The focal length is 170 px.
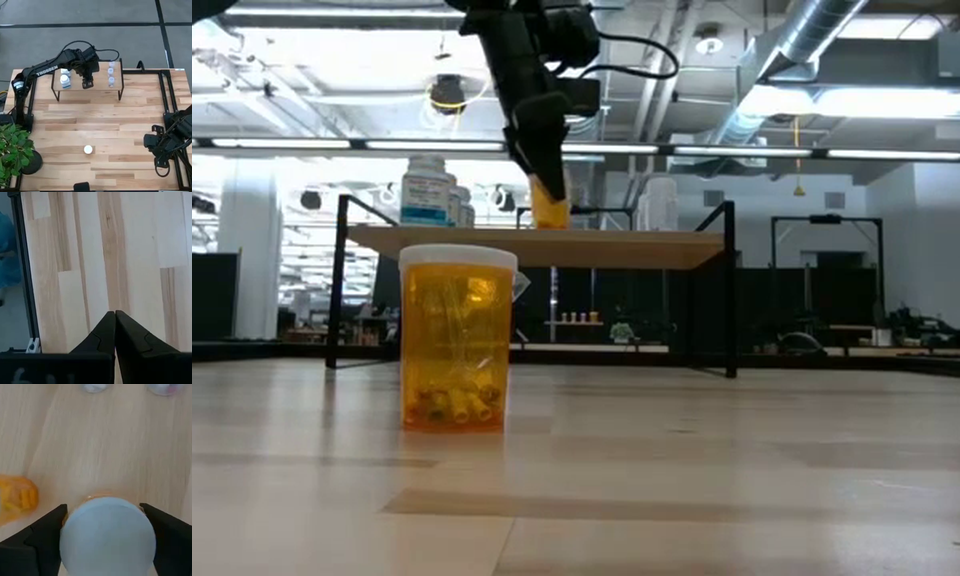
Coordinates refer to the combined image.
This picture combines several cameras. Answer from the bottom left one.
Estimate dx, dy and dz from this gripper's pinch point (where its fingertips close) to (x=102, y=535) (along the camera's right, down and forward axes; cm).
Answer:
(-0.2, 0.3, -3.9)

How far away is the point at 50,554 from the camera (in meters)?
0.073

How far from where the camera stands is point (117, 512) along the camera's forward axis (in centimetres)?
7.2

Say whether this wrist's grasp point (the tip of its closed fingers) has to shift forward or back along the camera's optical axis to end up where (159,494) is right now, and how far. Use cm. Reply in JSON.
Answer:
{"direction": "forward", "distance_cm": 3.9}

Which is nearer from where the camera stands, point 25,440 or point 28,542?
point 28,542

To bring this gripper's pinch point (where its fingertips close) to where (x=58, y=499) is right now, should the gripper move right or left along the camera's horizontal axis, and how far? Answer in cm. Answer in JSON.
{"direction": "left", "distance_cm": 3.9}

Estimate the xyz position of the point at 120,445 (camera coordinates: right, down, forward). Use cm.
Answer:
(2.2, -3.0, 15.4)

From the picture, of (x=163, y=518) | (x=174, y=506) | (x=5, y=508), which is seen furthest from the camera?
(x=174, y=506)

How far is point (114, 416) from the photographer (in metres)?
0.155

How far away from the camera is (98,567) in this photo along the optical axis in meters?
0.071

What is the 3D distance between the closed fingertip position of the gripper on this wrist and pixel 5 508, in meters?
0.064

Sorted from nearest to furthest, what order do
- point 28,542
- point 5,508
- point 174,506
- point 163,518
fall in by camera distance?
1. point 28,542
2. point 163,518
3. point 5,508
4. point 174,506

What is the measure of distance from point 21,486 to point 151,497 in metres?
0.108

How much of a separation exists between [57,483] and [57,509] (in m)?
0.068

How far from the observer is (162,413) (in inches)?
6.00

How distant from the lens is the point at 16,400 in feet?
0.552

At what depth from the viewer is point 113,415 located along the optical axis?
155mm

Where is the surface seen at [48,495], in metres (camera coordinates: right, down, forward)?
(-0.044, 0.014, 0.160)

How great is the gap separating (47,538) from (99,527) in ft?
0.071

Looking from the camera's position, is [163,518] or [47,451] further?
[47,451]

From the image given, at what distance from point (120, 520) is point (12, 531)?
13.4 centimetres

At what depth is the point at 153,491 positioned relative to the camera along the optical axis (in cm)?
14.9

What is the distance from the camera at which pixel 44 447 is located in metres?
0.163

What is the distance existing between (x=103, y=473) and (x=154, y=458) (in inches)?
1.82

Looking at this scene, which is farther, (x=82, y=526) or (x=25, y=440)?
(x=25, y=440)

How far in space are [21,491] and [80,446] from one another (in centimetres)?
6.5

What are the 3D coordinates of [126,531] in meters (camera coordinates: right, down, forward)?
(0.013, 0.022, 0.072)
